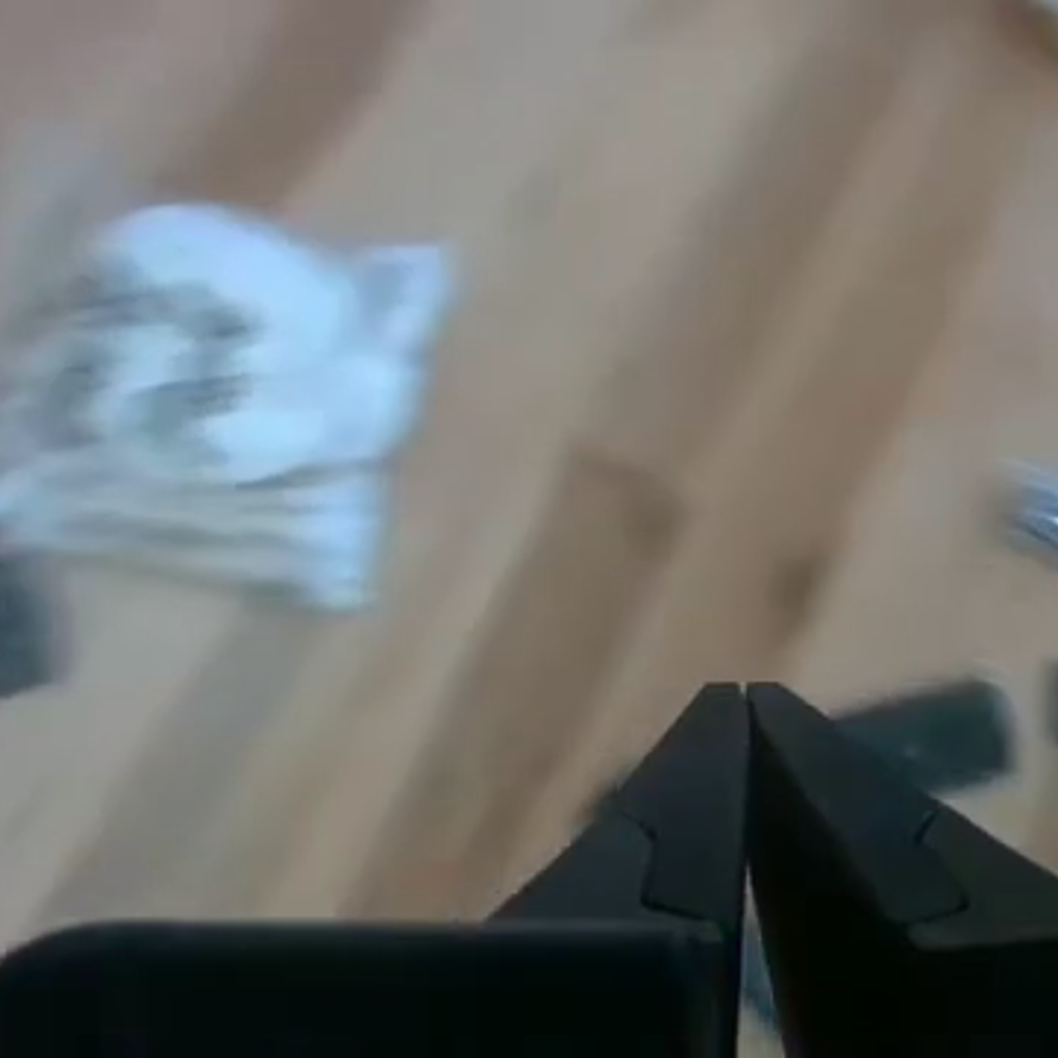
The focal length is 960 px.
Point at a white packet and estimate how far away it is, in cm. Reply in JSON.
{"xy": [207, 398], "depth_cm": 20.4}
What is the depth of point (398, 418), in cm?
22.8
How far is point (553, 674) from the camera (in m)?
0.243
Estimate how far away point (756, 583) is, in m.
0.264
